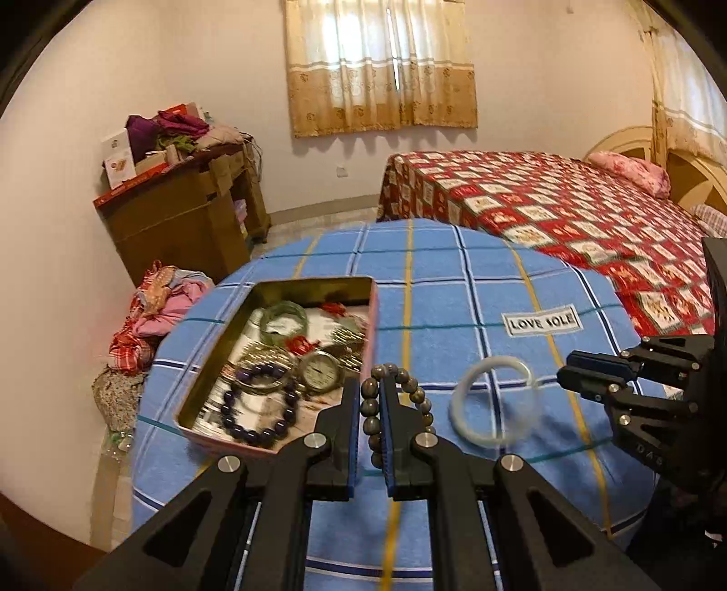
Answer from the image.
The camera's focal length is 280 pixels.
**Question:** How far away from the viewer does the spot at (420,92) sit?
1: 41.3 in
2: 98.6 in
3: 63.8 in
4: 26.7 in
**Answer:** 3

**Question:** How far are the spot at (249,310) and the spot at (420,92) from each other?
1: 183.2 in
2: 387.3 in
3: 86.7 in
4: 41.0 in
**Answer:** 3

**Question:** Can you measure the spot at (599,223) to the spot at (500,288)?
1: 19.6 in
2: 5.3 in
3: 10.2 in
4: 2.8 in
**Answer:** 1

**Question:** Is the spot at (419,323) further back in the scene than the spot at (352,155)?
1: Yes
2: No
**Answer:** 2

